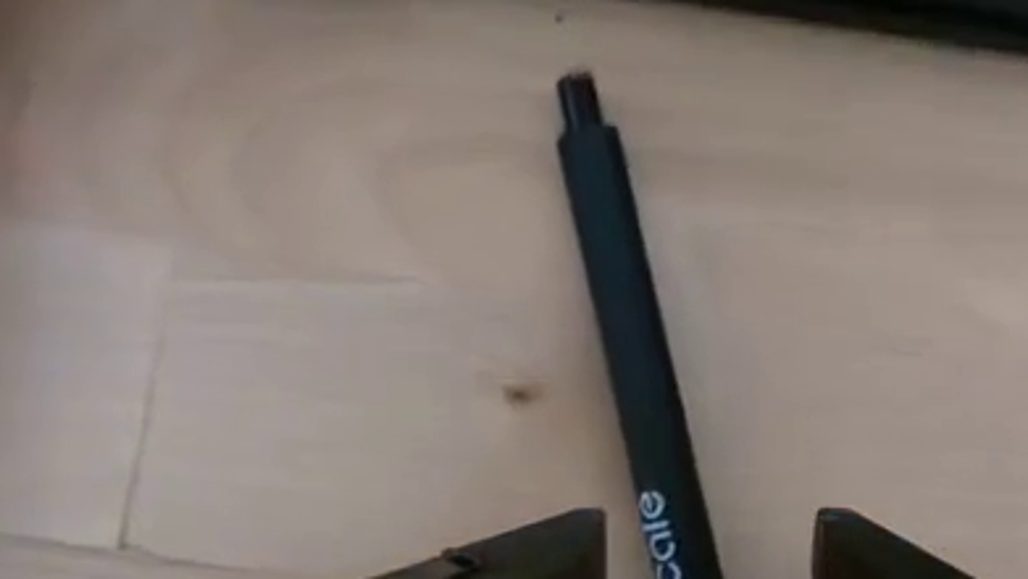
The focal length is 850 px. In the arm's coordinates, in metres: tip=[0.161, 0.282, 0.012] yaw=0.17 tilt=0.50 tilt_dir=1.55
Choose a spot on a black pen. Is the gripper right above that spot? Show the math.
Black pen: at (624, 367)
Where the gripper would land: (665, 544)
Offset right in the picture ≈ -0.006 m
Offset up in the picture ≈ 0.025 m
Picture right, in the arm's axes = (cos(yaw), sin(yaw)) = (cos(0.17), sin(0.17)) = (0.986, 0.169)
Picture up, in the arm's axes = (-sin(yaw), cos(yaw)) = (-0.169, 0.986)
Move = offset right × picture right + offset up × picture up = -0.006 × (0.986, 0.169) + 0.025 × (-0.169, 0.986) = (-0.010, 0.024) m
Goal = tip + move = (0.161, 0.282) + (-0.010, 0.024) = (0.151, 0.306) m
Distance to move = √((-0.010)² + 0.024²) = 0.026 m
Lined up (within 0.02 m)? 0.026 ≥ 0.02, so no
